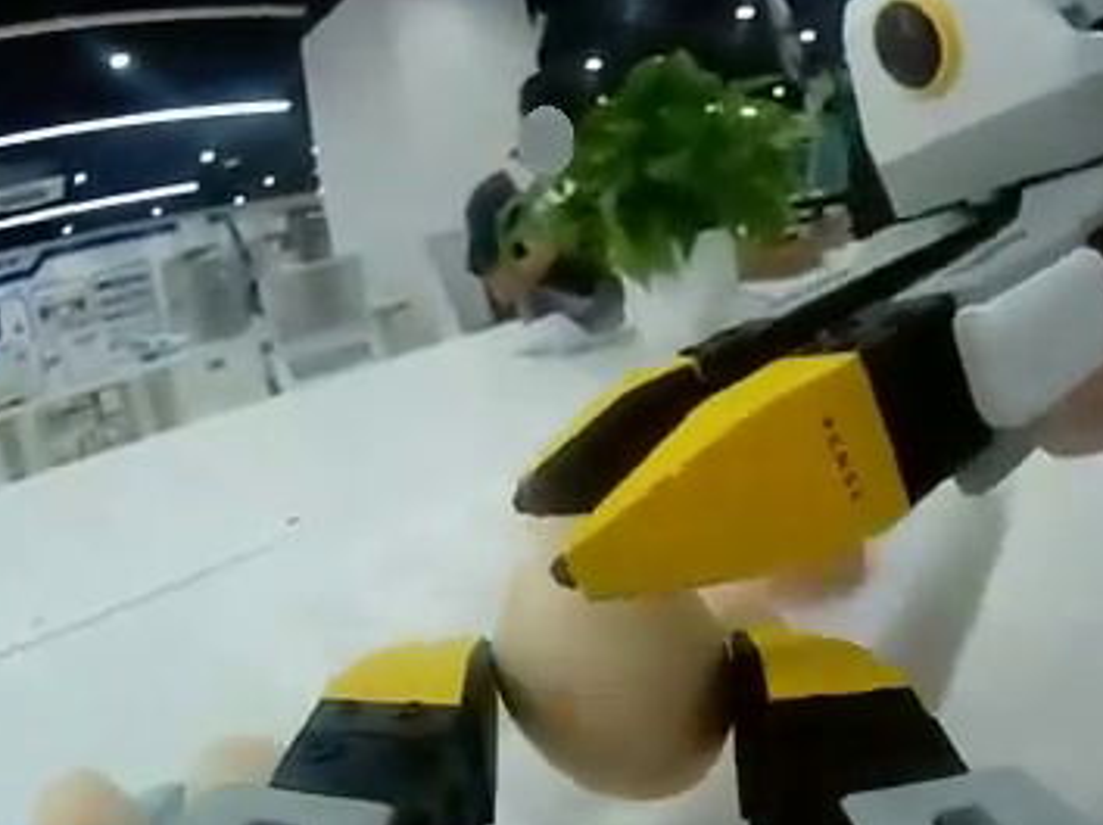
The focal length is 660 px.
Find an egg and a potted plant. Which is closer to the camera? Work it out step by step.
Egg: pixel (612, 689), depth ≈ 9.3 cm
Potted plant: pixel (680, 169), depth ≈ 67.2 cm
Comparison: 9.3 < 67.2
Closer to the camera: egg
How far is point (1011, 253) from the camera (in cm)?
10.1
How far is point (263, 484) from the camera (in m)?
0.511
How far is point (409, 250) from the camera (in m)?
3.373
